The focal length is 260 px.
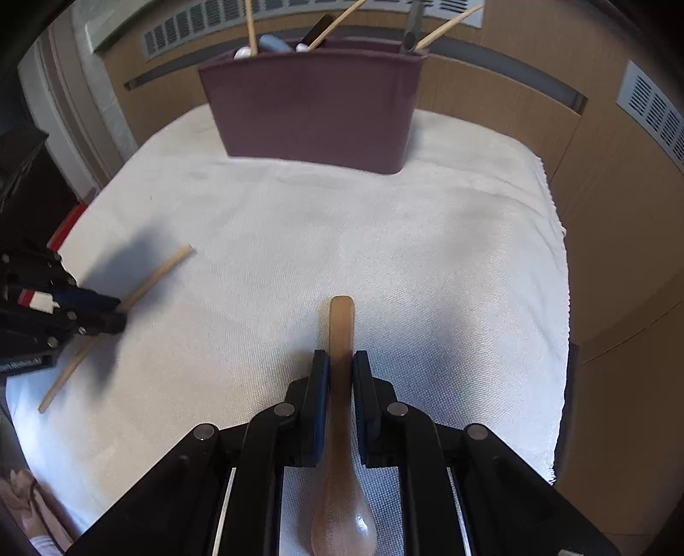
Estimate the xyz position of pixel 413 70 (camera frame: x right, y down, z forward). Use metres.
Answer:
(0.046, -0.140, 0.119)

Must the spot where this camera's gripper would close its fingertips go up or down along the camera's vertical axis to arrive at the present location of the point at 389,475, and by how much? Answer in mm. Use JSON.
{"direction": "down", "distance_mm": 50}

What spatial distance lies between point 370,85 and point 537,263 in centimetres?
16.6

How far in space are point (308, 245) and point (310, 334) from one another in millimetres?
60

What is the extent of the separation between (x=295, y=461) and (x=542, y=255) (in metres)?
0.197

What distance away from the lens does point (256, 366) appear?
12.9cm

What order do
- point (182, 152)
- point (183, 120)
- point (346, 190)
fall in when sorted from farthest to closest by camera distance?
point (183, 120) → point (182, 152) → point (346, 190)

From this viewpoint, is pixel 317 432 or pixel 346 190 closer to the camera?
pixel 317 432

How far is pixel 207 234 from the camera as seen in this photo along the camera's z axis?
17.6 cm

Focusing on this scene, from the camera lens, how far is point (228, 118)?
0.185m

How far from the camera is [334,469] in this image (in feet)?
0.326

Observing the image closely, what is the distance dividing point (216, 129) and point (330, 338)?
12.51 inches

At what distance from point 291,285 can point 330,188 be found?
0.089 m

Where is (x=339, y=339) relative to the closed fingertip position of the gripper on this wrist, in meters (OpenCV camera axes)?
(-0.002, -0.013, -0.003)

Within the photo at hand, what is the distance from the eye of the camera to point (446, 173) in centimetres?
19.9

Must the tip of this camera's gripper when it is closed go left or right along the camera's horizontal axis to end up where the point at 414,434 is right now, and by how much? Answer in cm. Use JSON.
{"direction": "right", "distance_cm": 2.1}

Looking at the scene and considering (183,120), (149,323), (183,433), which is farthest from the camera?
(183,120)

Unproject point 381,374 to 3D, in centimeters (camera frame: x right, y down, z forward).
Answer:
(2.0, 4.1, 12.5)

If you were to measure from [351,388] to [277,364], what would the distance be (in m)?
0.040

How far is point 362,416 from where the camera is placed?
8.1 cm

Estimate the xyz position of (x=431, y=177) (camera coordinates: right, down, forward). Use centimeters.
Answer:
(7.6, -9.5, 19.8)

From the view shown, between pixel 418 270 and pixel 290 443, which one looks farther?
pixel 418 270

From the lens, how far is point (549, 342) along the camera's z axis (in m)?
0.121

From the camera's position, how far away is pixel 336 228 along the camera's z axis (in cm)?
17.3

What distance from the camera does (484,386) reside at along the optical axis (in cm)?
11.2

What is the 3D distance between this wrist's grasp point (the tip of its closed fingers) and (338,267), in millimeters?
57

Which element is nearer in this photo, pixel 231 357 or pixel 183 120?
pixel 231 357
